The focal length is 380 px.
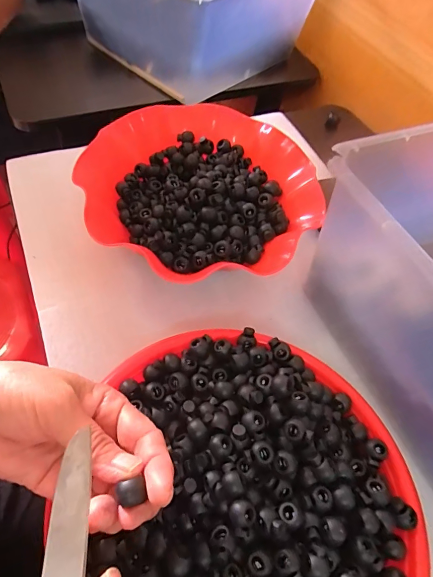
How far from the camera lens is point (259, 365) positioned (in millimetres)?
294

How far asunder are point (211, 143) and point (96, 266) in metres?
0.187

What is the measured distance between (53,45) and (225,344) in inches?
25.27

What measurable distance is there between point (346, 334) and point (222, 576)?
0.206 meters

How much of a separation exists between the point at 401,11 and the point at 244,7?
207 millimetres

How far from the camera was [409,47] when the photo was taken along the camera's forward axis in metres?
0.544

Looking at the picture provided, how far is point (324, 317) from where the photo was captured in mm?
359

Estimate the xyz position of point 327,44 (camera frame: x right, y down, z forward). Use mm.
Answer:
(179, -407, 664)

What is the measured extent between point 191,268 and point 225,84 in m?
0.387

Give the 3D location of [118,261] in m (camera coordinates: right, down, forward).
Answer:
(-0.097, -0.027, 0.359)

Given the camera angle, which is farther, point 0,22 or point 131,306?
point 0,22

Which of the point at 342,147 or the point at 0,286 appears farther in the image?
the point at 0,286

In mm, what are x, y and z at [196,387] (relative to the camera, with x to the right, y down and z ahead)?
(-17, 76, 287)

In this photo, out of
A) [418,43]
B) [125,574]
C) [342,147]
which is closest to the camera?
[125,574]

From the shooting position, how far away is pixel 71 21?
0.633m

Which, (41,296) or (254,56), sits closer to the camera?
(41,296)

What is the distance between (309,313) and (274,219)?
9.6cm

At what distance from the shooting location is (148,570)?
0.222 m

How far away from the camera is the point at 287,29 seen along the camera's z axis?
0.598 metres

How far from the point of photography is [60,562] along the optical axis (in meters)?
0.147

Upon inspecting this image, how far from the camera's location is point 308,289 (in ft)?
1.238

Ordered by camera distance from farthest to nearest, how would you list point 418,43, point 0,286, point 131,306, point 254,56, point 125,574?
point 0,286 > point 254,56 > point 418,43 > point 131,306 > point 125,574

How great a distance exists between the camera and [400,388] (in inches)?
11.59
